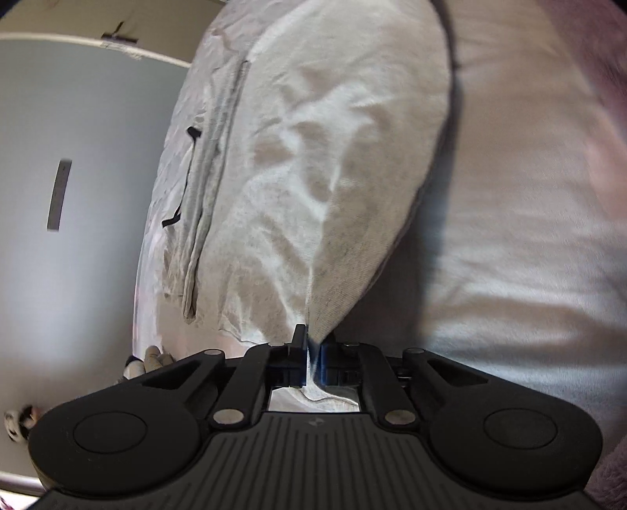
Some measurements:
The camera is separated from the spot at pixel x=121, y=234 by 143.0 centimeters.
The estimated depth of the spot at pixel x=387, y=486 from the camera is 4.0 centimeters.
The depth of the spot at pixel x=176, y=74 is 134.8 centimeters.
The camera is separated from the spot at pixel x=258, y=197 by 27.1 centimeters.
Of the spot at pixel x=387, y=287 and the spot at pixel x=373, y=460, the lower depth value goes to the spot at pixel x=373, y=460.
The vector from the spot at pixel x=387, y=486 to the spot at pixel x=373, y=460 has a length of 0.8 centimeters.
